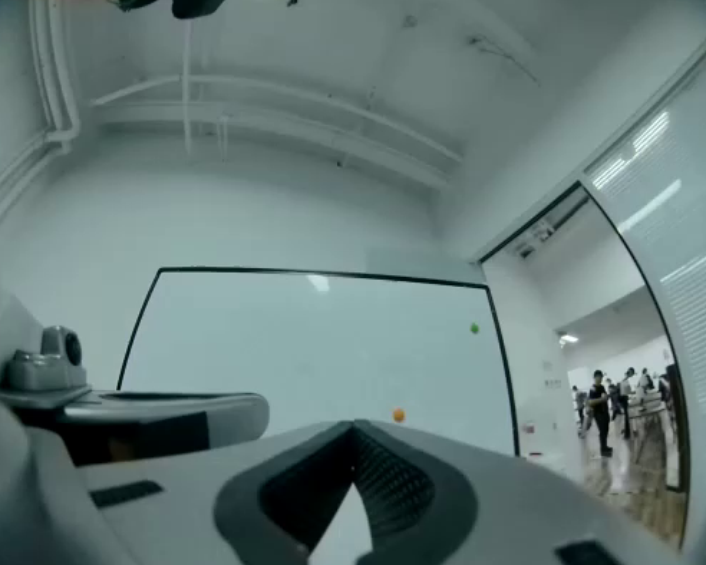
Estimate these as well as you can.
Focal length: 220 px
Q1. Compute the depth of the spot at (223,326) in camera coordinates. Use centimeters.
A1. It's roughly 54.5 cm from the lens.

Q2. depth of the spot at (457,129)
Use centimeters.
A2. The camera is 180.0 cm from the spot at (457,129).

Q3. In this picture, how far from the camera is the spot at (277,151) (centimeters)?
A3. I'd say 183.8 cm.

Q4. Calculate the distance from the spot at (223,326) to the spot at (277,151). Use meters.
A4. Somewhere around 1.900 m.

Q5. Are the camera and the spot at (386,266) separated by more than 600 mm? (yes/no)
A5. yes

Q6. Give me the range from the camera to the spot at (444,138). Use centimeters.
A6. 189.0 cm, roughly.

